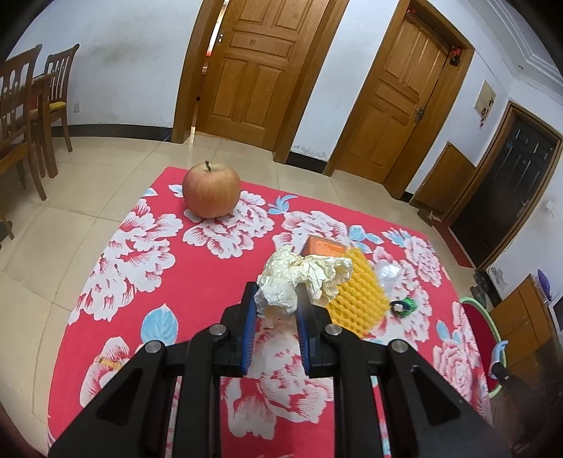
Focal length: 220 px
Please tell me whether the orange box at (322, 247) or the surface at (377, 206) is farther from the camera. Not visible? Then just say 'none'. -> The surface at (377, 206) is further.
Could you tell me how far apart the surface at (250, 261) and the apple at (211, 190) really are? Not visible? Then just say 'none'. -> Roughly 8.6 cm.
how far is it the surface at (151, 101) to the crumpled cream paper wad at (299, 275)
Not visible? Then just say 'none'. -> 186.2 cm or so.
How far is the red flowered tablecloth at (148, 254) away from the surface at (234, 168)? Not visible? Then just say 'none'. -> Approximately 139.6 cm.
